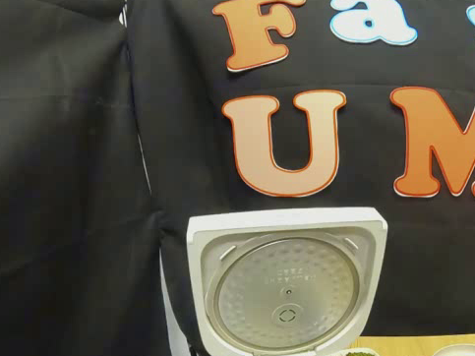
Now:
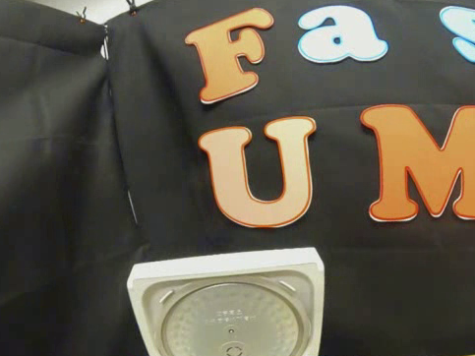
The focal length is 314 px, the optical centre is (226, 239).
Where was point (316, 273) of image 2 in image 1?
[379, 232]
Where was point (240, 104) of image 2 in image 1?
[268, 75]
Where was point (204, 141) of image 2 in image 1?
[228, 108]
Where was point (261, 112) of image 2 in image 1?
[289, 84]
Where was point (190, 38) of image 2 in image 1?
[218, 9]
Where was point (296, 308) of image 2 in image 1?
[356, 268]
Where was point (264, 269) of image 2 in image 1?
[330, 225]
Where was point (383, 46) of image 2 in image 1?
[412, 33]
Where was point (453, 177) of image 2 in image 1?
[473, 160]
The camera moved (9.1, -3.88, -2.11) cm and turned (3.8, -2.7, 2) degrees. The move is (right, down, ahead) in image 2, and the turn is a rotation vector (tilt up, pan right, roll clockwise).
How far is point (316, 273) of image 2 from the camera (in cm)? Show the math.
Same point in image 1: (379, 232)
Lens distortion: too large to triangulate
Estimated depth ≈ 34.3 cm
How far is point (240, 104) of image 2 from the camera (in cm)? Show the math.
Same point in image 1: (268, 75)
Lens distortion: too large to triangulate
Estimated depth ≈ 76.8 cm
